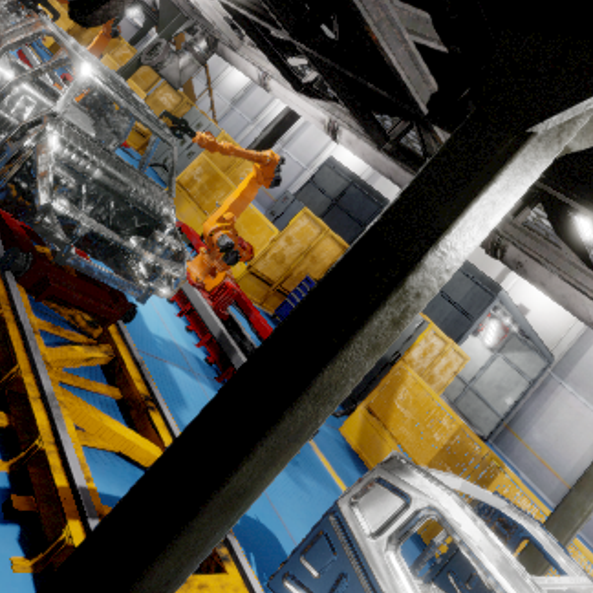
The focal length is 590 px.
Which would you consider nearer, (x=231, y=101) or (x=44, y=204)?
(x=44, y=204)

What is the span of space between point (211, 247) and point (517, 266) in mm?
4624

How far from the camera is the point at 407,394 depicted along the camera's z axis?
31.2 feet

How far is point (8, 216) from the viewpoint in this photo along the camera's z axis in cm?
597

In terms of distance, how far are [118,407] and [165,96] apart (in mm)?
14288

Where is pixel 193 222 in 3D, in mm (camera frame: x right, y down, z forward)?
(-2310, -1825, 13954)

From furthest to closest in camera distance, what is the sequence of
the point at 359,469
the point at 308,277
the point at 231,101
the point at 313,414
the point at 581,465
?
the point at 231,101
the point at 581,465
the point at 308,277
the point at 359,469
the point at 313,414

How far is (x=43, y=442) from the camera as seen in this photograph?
3972 millimetres

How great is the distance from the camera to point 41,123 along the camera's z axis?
5.61 metres

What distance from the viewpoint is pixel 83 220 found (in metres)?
5.16

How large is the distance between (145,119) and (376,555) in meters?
5.52

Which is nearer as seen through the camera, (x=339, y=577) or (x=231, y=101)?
(x=339, y=577)

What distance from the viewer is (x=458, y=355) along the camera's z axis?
10.9m

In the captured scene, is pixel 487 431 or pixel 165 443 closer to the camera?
pixel 165 443

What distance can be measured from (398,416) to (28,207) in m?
6.13

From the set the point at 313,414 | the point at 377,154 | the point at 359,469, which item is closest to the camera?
the point at 313,414

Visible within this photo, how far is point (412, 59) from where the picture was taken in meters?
3.77

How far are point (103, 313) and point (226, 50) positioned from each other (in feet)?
20.3

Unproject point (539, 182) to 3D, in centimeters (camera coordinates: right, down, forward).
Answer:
(154, -72, 346)

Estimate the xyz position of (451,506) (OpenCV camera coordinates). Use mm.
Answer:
(623, 792, 2428)

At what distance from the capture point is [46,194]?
16.3ft

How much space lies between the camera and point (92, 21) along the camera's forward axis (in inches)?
141

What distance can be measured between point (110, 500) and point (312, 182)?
21.1 meters
